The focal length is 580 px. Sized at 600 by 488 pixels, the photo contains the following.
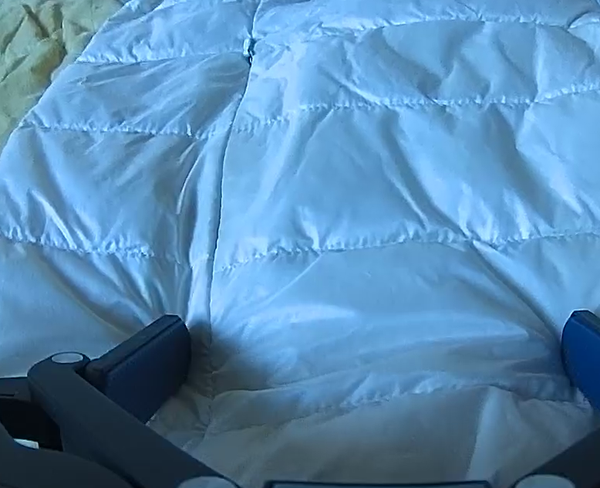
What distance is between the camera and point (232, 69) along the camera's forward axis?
227 mm

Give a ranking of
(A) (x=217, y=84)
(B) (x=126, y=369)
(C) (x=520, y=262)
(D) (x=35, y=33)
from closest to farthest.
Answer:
(B) (x=126, y=369) → (C) (x=520, y=262) → (A) (x=217, y=84) → (D) (x=35, y=33)

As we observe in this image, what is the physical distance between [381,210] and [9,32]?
26.8 cm

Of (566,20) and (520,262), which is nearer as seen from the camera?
(520,262)

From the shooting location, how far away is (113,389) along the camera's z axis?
104 mm

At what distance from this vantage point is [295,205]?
0.546 feet

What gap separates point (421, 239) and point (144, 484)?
0.351 ft

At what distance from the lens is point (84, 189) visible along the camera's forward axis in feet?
0.591

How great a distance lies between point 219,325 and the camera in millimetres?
147

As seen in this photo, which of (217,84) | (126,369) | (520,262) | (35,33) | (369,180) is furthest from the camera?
(35,33)

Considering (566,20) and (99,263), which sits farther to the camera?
(566,20)

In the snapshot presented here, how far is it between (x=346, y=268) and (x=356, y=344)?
0.074 feet

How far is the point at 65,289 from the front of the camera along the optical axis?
0.502ft

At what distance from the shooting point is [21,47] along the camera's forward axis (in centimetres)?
28.7

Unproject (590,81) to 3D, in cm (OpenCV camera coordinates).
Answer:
(10.5, -5.8, 18.6)

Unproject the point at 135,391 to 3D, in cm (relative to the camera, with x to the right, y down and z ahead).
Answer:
(-3.4, 3.0, 11.2)

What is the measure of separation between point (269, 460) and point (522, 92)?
5.90 inches

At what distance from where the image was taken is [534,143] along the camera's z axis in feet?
0.569

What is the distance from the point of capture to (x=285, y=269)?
0.503ft

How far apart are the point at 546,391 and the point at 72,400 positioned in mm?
104

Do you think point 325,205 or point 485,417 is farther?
point 325,205

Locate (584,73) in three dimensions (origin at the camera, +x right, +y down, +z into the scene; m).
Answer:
(0.105, -0.062, 0.189)

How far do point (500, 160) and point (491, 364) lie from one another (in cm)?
7.0
